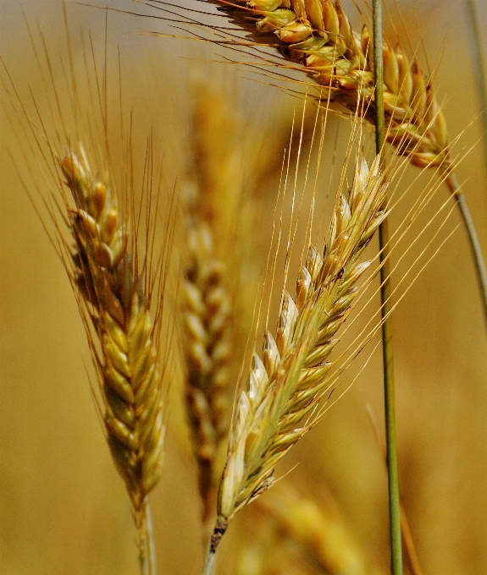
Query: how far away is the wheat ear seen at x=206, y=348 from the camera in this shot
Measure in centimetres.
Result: 18.2 centimetres
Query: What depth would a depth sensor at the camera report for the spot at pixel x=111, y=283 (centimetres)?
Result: 14.8 centimetres
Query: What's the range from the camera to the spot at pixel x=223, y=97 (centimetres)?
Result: 19.8 centimetres
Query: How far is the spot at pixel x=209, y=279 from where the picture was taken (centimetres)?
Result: 18.5 centimetres
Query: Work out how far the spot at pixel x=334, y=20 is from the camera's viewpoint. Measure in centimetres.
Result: 14.8 centimetres
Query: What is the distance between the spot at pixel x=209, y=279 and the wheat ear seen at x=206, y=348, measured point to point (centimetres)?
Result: 1.9 centimetres
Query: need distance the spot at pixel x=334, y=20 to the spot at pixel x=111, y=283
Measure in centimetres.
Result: 7.4 centimetres
